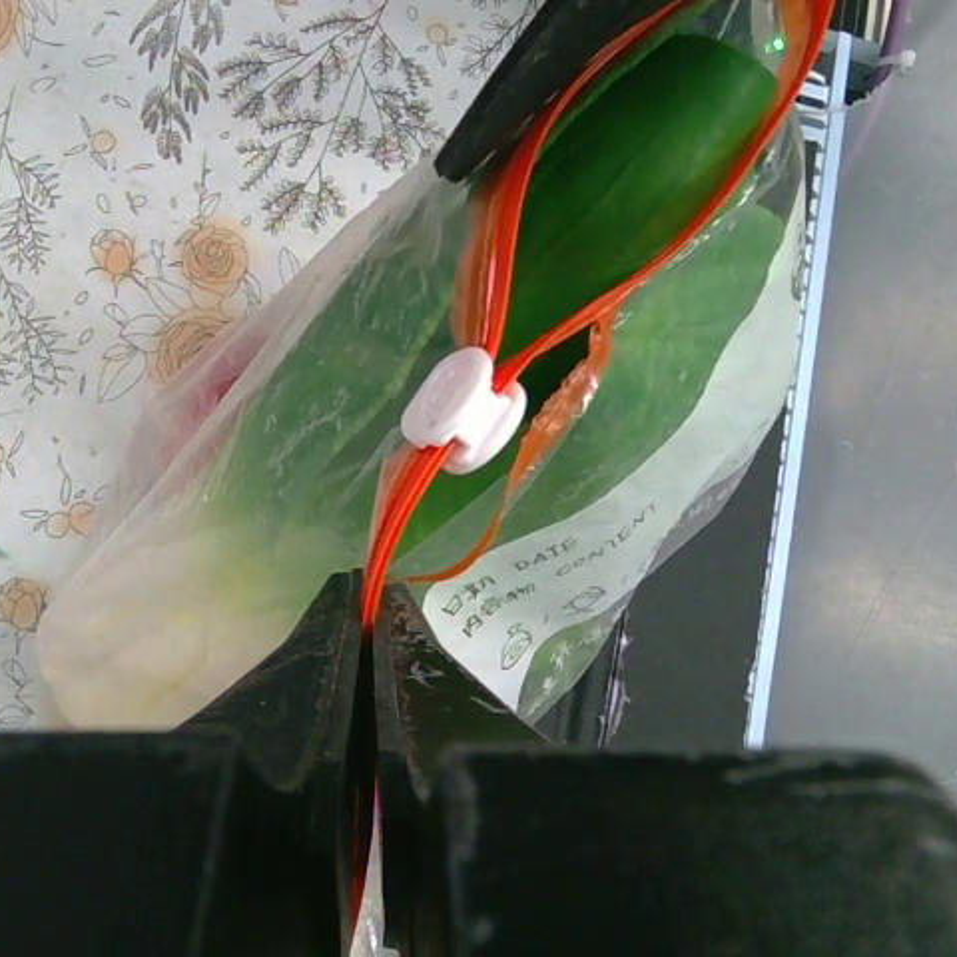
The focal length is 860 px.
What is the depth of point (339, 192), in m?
0.352
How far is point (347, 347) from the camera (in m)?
0.152
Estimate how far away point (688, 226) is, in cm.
13.0
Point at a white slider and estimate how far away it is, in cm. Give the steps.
Position in the image: (465, 417)
Edges: (424, 379), (505, 441)
Size in pixels = sqrt((505 - 424)^2 + (441 - 379)^2) = 102 px
Real size: about 1.4 cm
Depth = focal length * real size / size in pixels = 860 * 1.4 / 102 = 11.8 cm
